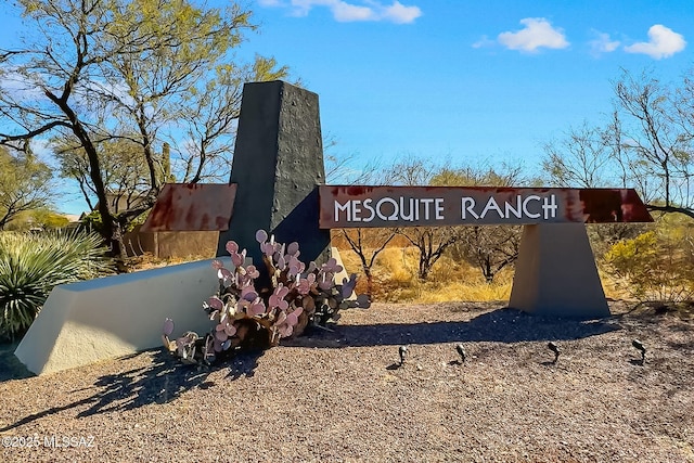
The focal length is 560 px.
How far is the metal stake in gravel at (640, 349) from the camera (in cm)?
536.7
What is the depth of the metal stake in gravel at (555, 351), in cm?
535.4
